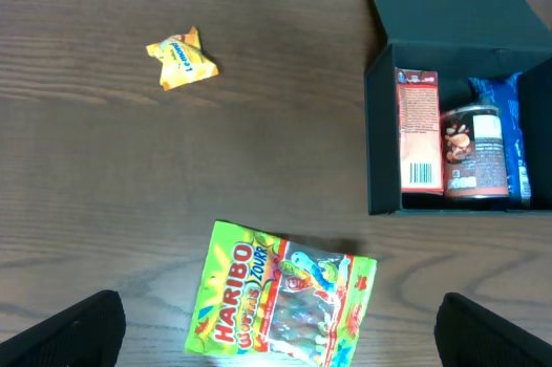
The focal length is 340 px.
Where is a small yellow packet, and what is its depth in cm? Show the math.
Position in the image: (189, 67)
Edges: (172, 35), (191, 82)
Apparent span = √((191 − 172)² + (82 − 35)²) = 51 px
Physical span ≈ 5.9 cm
Depth = focal length × physical span / apparent span = 340 × 5.9 / 51 = 39.3 cm
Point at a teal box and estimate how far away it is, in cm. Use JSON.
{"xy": [462, 38], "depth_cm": 37.2}
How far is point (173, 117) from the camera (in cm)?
40.9
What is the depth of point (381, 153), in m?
0.388
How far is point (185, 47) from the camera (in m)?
0.385
